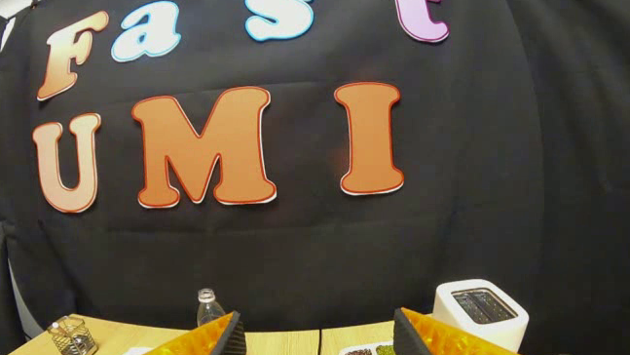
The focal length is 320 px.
Which is the far one, the point at (501, 120) or the point at (130, 340)?

point at (501, 120)

Distance from the point at (498, 178) to the point at (462, 321)? Report lengths in mm. Just the number.

499

Depth to the point at (466, 264), please. Report lengths in mm. Just the number.

728

Determine whether the point at (154, 29) is positioned at a distance of less than 300 mm from the camera.

No.

Which sits closer to the camera, the point at (218, 212) or the point at (462, 321), in this frame?

point at (462, 321)

please estimate depth for the point at (498, 178)
Report lengths in mm. Just the number.

728

